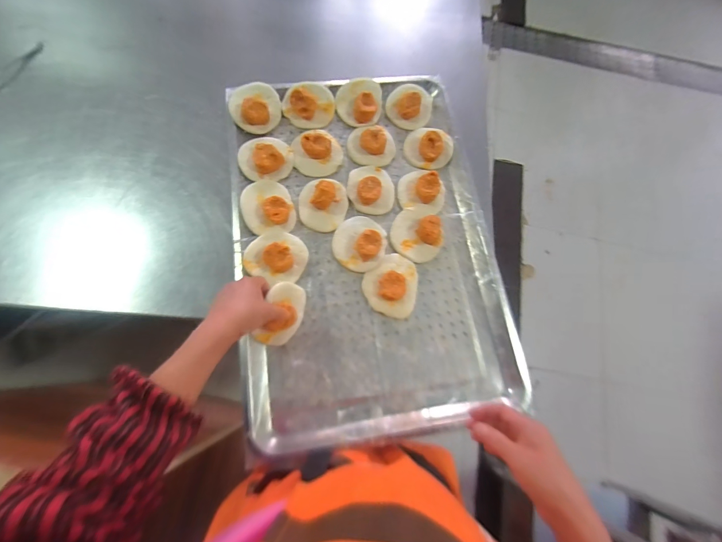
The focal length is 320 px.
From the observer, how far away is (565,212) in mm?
1613

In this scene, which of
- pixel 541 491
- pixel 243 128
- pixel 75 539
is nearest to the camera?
pixel 75 539

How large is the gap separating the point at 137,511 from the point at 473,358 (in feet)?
1.296

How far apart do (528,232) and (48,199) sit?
1445mm

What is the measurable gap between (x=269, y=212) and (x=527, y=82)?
1.657 metres

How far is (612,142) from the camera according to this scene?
61.11 inches

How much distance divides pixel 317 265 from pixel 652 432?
1.454m

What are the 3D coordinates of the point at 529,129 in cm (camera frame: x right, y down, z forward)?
(85.4, -71.8, 164.4)

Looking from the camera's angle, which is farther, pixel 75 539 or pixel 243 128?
pixel 243 128

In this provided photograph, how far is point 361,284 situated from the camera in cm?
49.0

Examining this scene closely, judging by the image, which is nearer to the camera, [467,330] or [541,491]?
[541,491]

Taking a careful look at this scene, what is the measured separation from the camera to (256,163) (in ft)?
1.688

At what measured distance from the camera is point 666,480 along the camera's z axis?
3.660 feet

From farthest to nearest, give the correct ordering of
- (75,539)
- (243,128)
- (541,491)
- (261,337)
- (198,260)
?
(243,128) > (198,260) > (261,337) > (541,491) > (75,539)

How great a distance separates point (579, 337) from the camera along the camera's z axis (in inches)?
50.32

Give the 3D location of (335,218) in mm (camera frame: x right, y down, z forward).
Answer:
(-40, -83, 514)

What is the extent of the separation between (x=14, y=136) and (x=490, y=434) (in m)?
0.857

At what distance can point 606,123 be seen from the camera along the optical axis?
60.03 inches

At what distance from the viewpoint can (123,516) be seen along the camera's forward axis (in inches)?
9.05

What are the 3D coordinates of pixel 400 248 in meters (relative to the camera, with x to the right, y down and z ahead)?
(0.061, -0.034, 0.502)

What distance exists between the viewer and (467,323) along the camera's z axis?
1.563ft

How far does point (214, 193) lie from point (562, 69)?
1.751 meters
